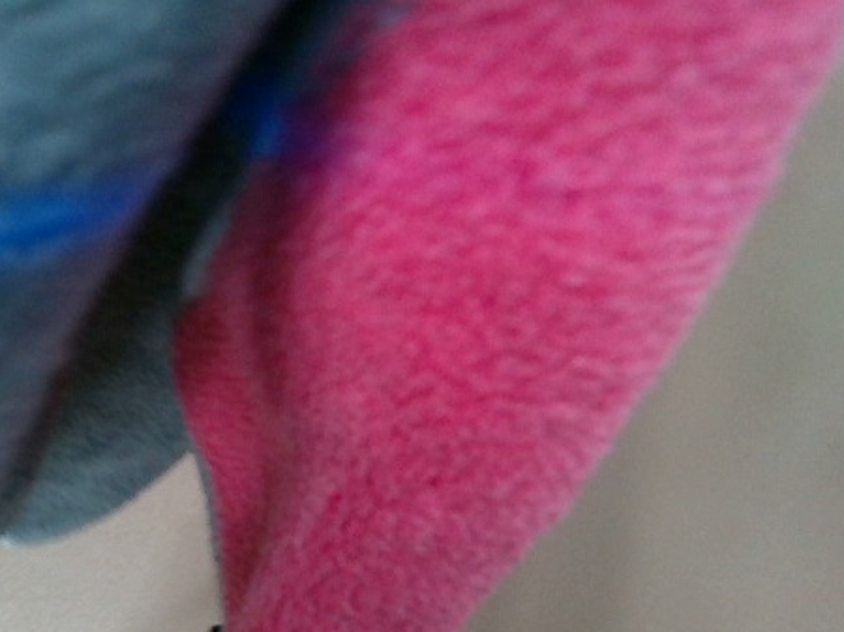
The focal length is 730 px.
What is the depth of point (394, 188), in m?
0.077
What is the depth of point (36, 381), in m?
0.090
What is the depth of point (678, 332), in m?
0.075
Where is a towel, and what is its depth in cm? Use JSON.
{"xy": [505, 312], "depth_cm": 7.7}
